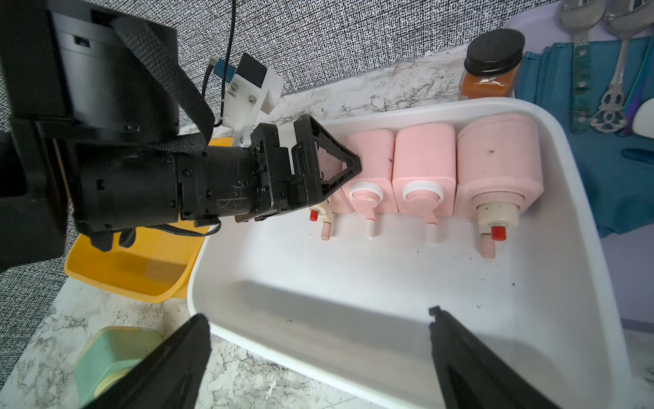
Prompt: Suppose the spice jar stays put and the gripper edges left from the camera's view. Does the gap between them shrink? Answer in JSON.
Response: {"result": "no"}

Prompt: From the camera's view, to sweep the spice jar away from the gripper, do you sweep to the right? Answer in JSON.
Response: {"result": "yes"}

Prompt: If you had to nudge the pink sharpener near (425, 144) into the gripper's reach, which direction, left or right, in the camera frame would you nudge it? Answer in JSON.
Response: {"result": "left"}

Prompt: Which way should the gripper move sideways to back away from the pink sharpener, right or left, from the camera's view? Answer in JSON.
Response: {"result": "left"}

